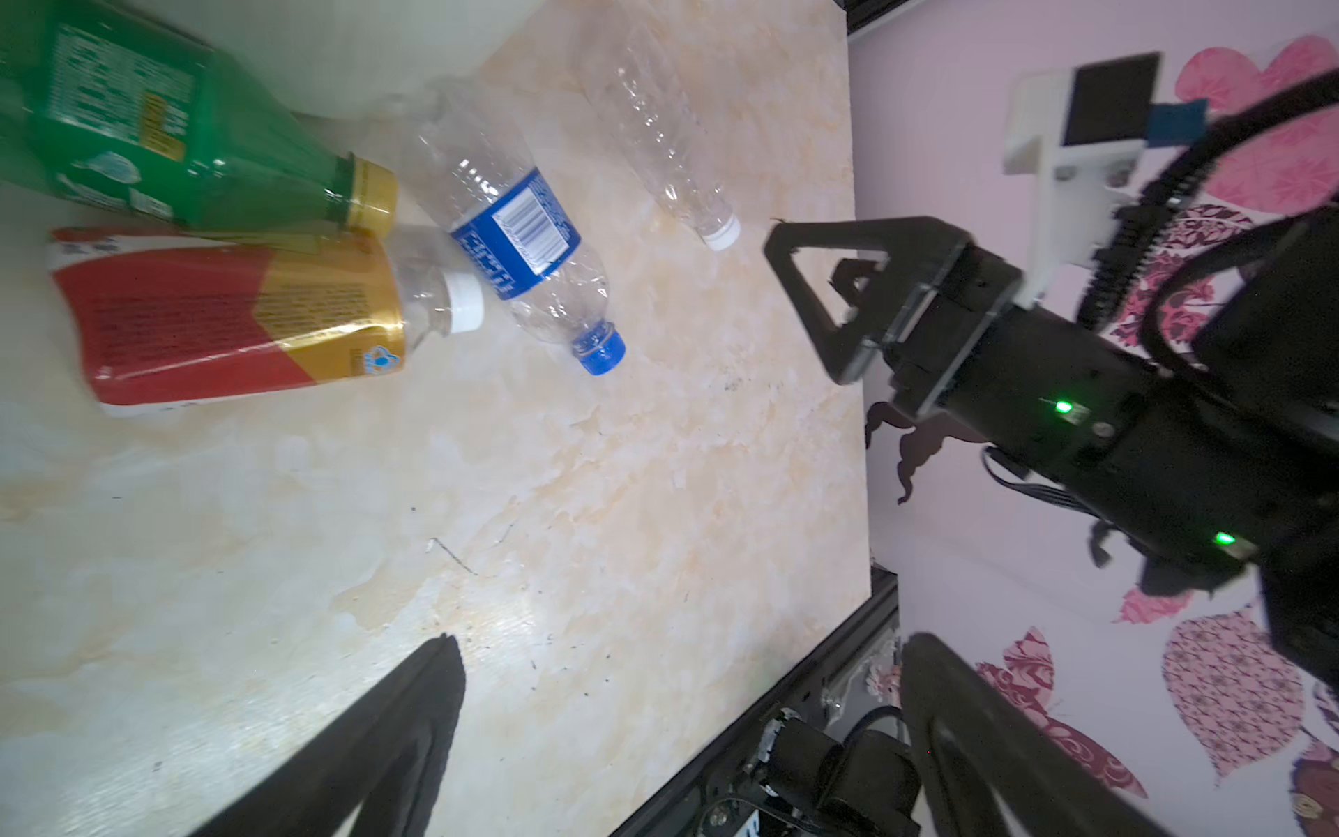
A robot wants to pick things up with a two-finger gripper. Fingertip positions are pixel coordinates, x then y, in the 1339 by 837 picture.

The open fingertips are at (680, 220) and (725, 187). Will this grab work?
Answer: No

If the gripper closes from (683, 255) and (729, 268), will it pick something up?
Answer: No

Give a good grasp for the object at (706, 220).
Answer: [[698, 193], [724, 253]]

